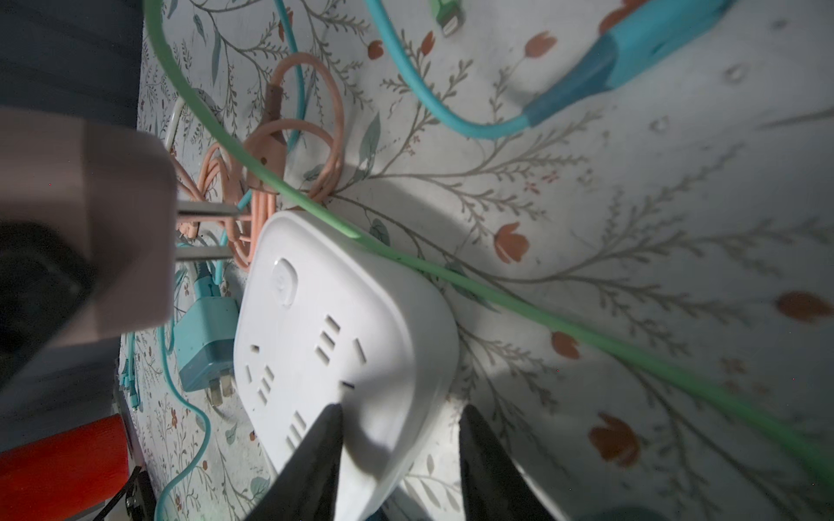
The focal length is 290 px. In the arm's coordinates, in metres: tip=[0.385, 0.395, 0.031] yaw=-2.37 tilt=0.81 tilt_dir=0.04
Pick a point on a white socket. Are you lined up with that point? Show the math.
White socket: pixel (343, 343)
Spot straight below the gripper: (399, 420)
Offset right in the image ≈ -0.014 m
Offset up in the image ≈ 0.023 m
Image right, in the arm's axes = (cos(yaw), sin(yaw)) = (cos(-2.37), sin(-2.37)) = (-0.717, -0.697)
Image up, in the arm's axes = (-sin(yaw), cos(yaw)) = (0.697, -0.717)
Move = offset right × image right + offset up × image up = -0.014 × (-0.717, -0.697) + 0.023 × (0.697, -0.717) = (0.026, -0.007) m
New position = tip + move = (0.385, 0.395) + (0.026, -0.007) = (0.411, 0.388) m
Length of the move = √(0.026² + (-0.007)²) = 0.027 m
Lined up (within 0.02 m)? 0.027 ≥ 0.02, so no
